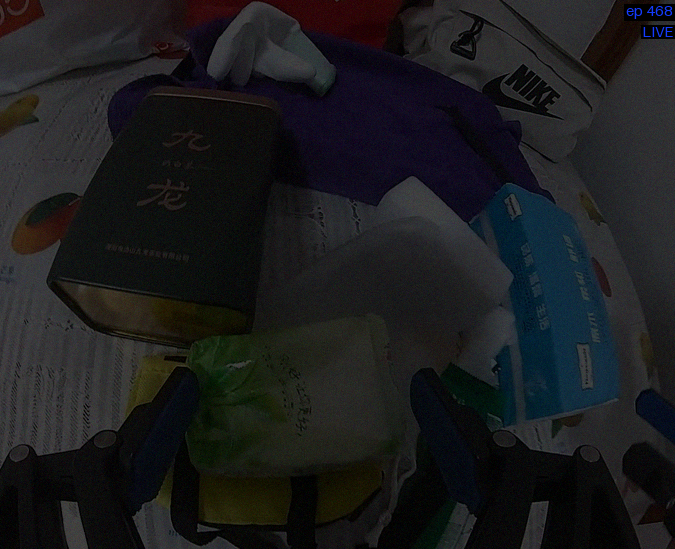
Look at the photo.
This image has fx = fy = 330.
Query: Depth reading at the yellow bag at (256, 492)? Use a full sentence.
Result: Measured from the camera, the yellow bag at (256, 492) is 4.1 in away.
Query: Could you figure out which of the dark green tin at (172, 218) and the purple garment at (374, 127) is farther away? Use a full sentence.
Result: Checking the dark green tin at (172, 218) against the purple garment at (374, 127), the farther from the camera turns out to be the purple garment.
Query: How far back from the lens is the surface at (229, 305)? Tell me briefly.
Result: The depth at the surface at (229, 305) is 3.9 in.
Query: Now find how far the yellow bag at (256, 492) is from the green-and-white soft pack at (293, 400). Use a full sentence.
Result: A string stretched from the green-and-white soft pack at (293, 400) to the yellow bag at (256, 492) would measure 1.8 in.
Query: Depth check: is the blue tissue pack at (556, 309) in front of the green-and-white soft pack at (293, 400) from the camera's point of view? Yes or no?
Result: no
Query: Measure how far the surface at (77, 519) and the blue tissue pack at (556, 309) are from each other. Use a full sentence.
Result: Measured in 3D, the distance from the surface at (77, 519) to the blue tissue pack at (556, 309) is 10.8 in.
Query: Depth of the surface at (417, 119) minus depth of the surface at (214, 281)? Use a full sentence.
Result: From the camera, the surface at (417, 119) is more distant than the surface at (214, 281) by 7.7 in.
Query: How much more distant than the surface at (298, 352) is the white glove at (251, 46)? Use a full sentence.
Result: From the camera, the white glove at (251, 46) is more distant than the surface at (298, 352) by 4.0 in.
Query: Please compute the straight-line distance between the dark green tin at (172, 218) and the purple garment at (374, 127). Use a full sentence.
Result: The segment joining the dark green tin at (172, 218) and the purple garment at (374, 127) has a length of 8.5 in.
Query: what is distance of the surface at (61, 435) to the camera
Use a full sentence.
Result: The z-distance from the camera to the surface at (61, 435) is 3.9 in.
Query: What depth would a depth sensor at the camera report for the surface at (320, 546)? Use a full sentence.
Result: Judging by eye, the surface at (320, 546) is 4.5 in from the camera.
